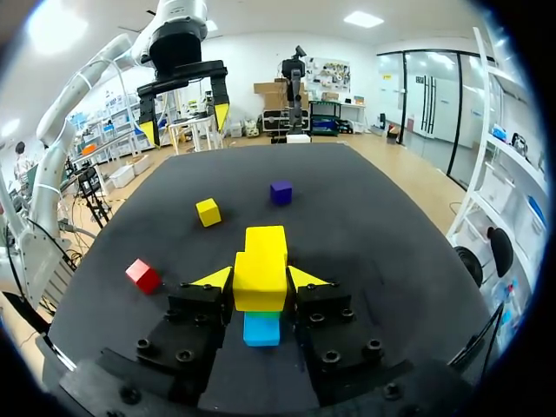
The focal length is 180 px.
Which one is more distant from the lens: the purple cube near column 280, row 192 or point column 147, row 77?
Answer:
point column 147, row 77
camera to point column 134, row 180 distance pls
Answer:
around 2.40 m
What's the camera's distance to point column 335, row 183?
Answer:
around 0.38 m
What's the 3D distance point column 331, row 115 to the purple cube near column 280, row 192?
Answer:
around 4.25 m
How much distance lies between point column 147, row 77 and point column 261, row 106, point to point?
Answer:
around 2.93 m
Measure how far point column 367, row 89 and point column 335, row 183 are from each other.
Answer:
around 4.90 m
